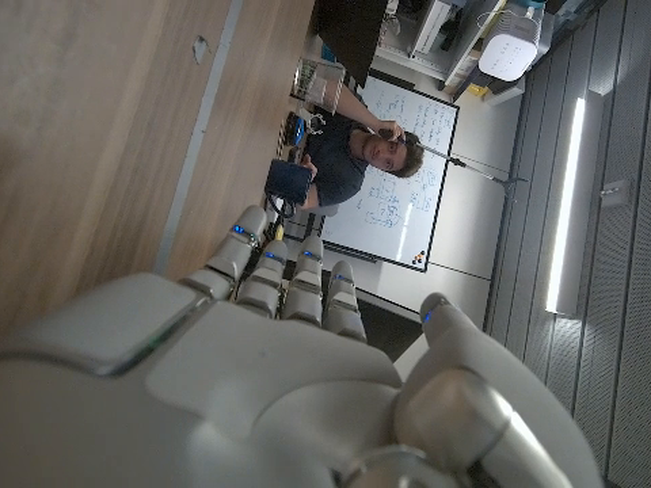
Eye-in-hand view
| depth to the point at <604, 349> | 1.28 meters. |
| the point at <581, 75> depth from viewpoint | 1.86 meters. |
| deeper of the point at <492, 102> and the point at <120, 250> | The point at <492, 102>. |
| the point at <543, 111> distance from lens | 2.17 meters. |
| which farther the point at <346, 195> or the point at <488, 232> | The point at <488, 232>. |
